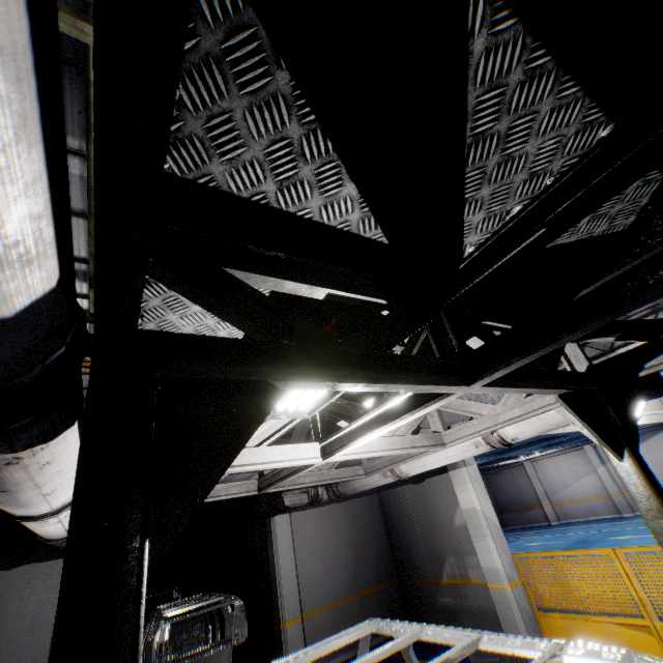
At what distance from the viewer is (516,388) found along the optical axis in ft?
8.09

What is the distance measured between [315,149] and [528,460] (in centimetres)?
2651

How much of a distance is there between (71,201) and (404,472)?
8.08 metres

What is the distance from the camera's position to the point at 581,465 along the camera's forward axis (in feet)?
65.4

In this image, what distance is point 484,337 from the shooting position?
8.84 feet

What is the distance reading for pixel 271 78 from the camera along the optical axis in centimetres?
118

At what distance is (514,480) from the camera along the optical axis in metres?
23.1

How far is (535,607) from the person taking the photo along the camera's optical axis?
6586 millimetres

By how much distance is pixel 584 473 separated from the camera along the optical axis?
1975 cm

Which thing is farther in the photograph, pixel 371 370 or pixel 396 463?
pixel 396 463

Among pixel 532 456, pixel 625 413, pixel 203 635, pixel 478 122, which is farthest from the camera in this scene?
pixel 532 456

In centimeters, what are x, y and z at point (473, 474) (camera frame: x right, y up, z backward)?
(332, -334, -772)

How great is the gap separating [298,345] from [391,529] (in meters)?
10.3

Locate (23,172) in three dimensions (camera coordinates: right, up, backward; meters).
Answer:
(-0.47, 0.24, -0.50)

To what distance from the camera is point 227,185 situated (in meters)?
1.50

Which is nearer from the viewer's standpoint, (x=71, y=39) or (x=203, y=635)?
(x=71, y=39)

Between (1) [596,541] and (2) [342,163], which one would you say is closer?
(2) [342,163]

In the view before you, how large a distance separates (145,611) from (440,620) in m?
11.0

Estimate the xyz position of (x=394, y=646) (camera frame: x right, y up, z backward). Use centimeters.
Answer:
(53, -268, -281)

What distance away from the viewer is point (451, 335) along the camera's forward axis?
2.32m

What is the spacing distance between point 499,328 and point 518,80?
2036 mm

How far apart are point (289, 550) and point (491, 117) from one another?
31.6 feet

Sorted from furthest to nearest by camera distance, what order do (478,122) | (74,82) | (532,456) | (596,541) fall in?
(532,456) > (596,541) > (74,82) > (478,122)
